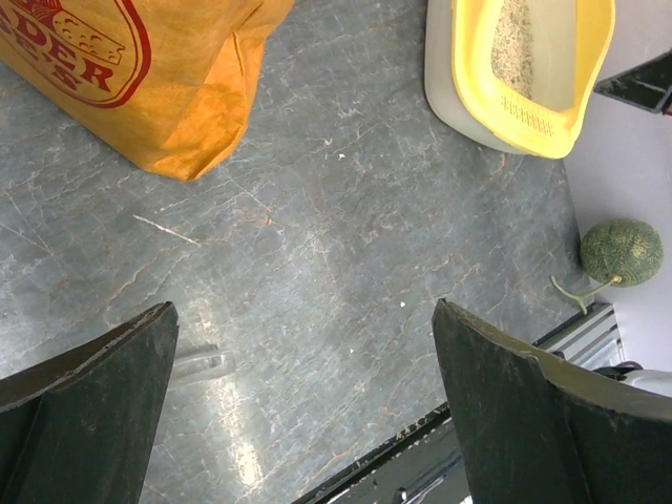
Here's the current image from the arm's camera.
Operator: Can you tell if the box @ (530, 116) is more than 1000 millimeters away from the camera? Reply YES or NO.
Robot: NO
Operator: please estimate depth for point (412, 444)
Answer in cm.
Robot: roughly 58.3 centimeters
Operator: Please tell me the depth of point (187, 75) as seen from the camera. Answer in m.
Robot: roughly 0.295 meters
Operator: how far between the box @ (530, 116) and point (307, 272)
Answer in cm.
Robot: roughly 38.5 centimeters
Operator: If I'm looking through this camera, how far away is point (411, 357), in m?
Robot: roughly 0.596 meters
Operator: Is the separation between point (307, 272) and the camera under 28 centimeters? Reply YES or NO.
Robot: NO
